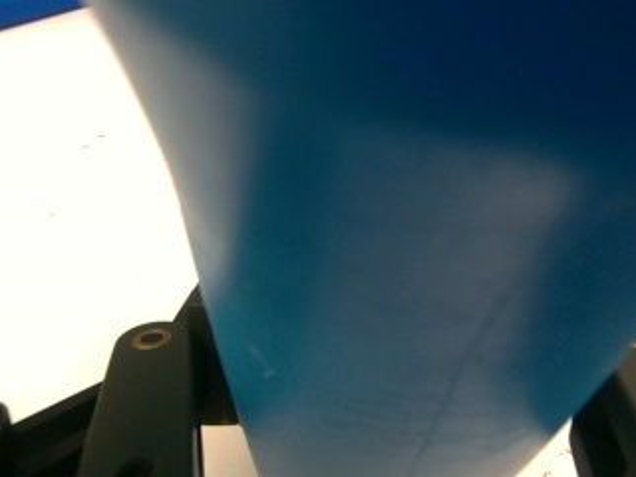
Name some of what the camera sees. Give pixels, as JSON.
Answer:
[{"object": "bottle", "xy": [418, 239]}]

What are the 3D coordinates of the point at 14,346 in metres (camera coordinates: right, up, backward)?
(-0.120, -0.043, -0.171)

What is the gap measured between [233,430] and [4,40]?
0.356m

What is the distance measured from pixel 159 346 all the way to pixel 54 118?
25.5 cm

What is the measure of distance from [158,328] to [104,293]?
4.94 inches

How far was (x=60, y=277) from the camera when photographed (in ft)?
0.631

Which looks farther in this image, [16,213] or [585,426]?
[16,213]

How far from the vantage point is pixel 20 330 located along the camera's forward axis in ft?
0.576

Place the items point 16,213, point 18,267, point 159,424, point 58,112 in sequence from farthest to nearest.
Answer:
point 58,112
point 16,213
point 18,267
point 159,424

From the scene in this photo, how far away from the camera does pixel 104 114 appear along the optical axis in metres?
0.272

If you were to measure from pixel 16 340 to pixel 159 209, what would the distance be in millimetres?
83

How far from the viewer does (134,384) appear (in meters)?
0.065

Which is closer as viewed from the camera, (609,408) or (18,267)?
(609,408)

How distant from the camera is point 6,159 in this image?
0.798 feet

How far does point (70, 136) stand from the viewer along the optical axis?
257 millimetres

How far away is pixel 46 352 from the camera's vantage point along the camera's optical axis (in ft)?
0.556

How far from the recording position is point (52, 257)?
7.87 inches

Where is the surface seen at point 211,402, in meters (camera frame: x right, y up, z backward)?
(-0.020, -0.031, -0.081)
